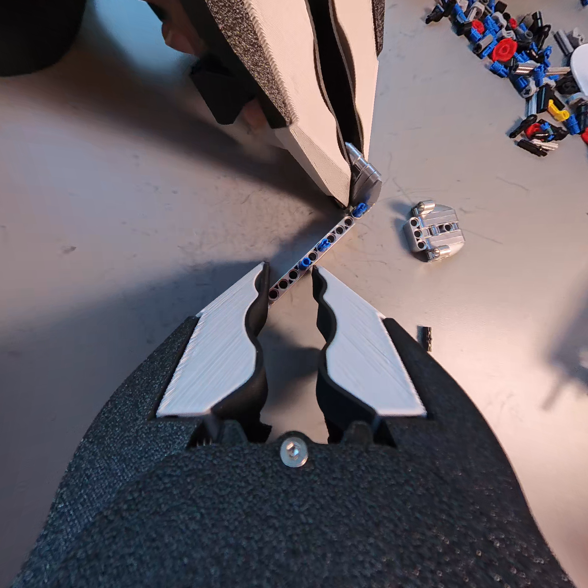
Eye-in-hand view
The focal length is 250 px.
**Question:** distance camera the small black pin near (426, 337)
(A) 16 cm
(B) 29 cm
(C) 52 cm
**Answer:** A

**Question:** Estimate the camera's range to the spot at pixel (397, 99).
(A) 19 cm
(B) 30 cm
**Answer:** A

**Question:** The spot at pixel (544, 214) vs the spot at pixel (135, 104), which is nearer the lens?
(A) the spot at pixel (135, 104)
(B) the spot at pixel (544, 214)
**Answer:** A

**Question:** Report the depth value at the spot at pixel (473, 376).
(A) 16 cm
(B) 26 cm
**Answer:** A

